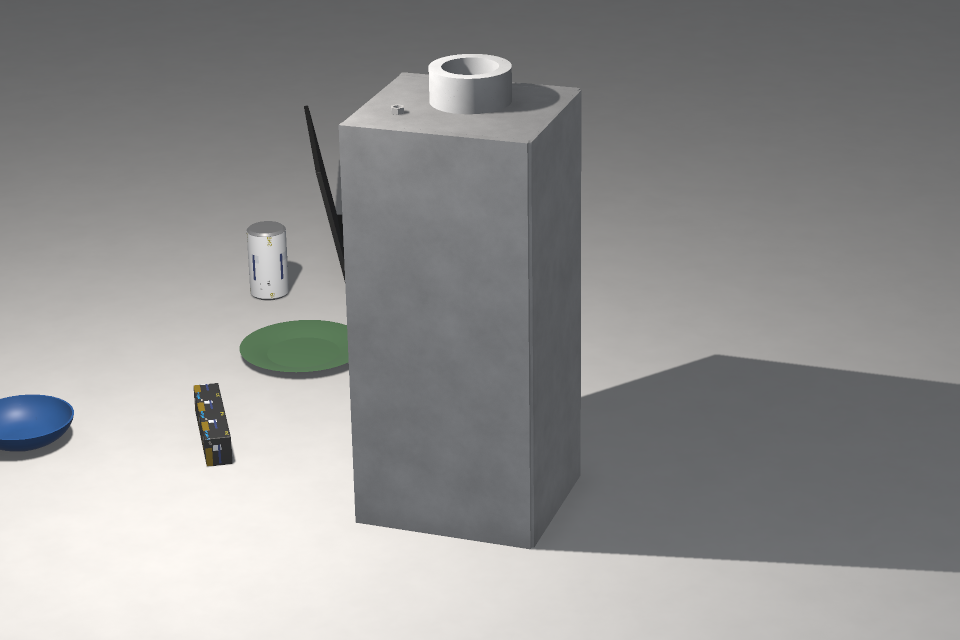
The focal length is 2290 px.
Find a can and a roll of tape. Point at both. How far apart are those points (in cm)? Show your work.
Can: at (267, 260), depth ~ 385.5 cm
Roll of tape: at (470, 83), depth ~ 294.9 cm
Offset in the image plane ~ 40.2 cm
Depth offset = 385.5 - 294.9 = 90.6 cm
Distance = sqrt(offset in the image plane**2 + depth offset**2) = sqrt(40.2**2 + 90.6**2) = 99.1 cm
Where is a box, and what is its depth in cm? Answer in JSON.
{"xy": [212, 425], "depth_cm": 334.9}
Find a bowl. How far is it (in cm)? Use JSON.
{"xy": [32, 421], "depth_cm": 345.6}
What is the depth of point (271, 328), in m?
3.743
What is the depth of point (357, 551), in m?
3.091
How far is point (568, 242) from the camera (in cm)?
307.9
